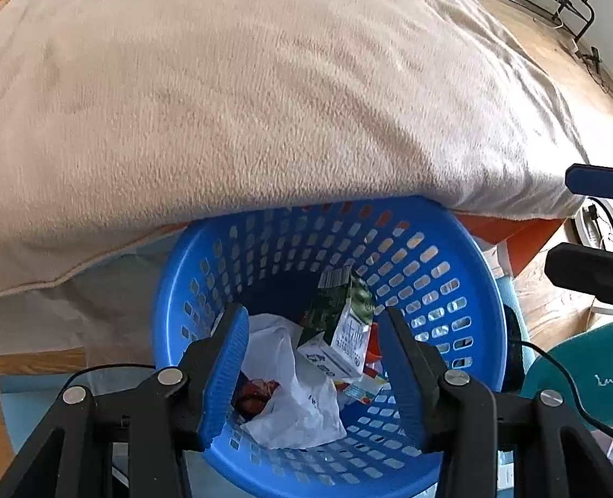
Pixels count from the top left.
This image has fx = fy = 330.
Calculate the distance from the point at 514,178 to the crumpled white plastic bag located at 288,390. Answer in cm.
27.0 centimetres
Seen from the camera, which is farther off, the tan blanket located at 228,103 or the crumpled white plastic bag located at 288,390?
The crumpled white plastic bag
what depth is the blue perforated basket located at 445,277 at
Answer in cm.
28.3 centimetres
